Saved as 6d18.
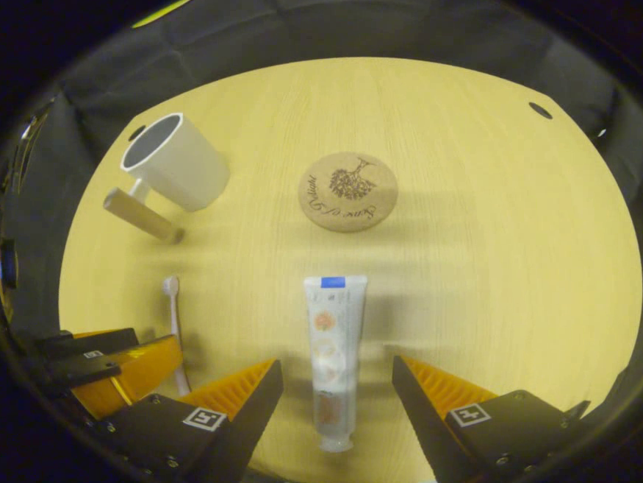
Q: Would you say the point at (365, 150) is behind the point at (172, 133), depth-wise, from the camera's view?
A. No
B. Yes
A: B. Yes
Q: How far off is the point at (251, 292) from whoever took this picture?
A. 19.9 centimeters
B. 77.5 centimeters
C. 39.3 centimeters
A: A. 19.9 centimeters
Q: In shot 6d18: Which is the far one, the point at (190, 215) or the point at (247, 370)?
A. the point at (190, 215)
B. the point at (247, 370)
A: A. the point at (190, 215)
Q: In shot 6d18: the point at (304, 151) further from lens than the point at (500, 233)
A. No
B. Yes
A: B. Yes
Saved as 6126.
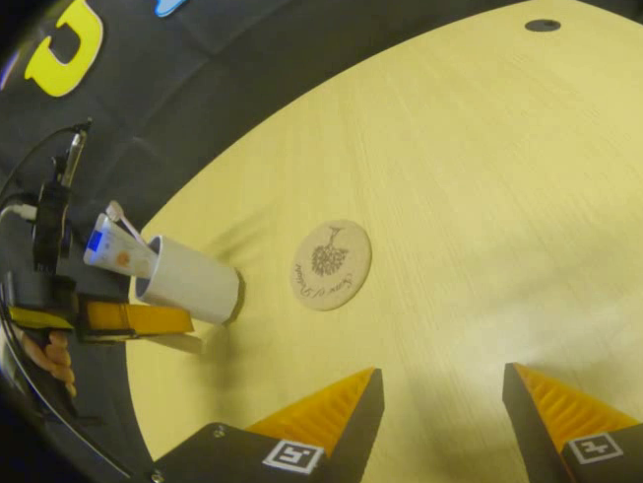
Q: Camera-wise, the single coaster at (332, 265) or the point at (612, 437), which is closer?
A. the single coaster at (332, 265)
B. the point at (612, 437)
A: B. the point at (612, 437)
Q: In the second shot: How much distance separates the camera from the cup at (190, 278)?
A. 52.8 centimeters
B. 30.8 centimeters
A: B. 30.8 centimeters
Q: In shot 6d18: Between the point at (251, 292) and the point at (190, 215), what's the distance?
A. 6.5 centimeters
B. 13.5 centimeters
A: B. 13.5 centimeters
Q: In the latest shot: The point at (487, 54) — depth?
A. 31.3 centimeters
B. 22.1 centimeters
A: A. 31.3 centimeters
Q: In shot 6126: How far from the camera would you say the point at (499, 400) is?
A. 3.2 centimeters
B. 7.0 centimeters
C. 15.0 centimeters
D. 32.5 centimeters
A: C. 15.0 centimeters
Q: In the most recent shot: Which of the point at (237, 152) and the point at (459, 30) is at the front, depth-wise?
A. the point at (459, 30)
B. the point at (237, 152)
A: A. the point at (459, 30)
